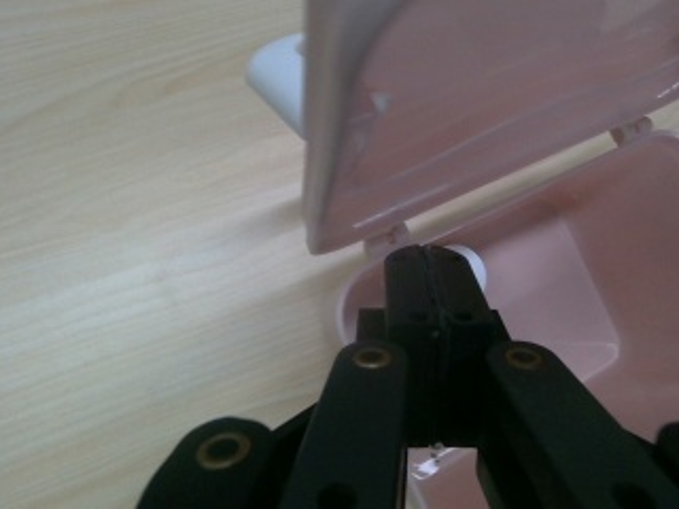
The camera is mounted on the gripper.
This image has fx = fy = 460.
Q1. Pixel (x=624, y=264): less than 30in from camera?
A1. Yes.

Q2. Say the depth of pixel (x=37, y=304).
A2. The camera is 11.7in from pixel (x=37, y=304).

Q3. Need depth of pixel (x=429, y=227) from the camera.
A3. Pixel (x=429, y=227) sits about 13.2in away.

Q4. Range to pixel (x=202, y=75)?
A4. It's about 13.0in away.

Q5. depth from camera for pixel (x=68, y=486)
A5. 11.3in.

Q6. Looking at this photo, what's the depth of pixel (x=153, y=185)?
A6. The depth is 12.4in.

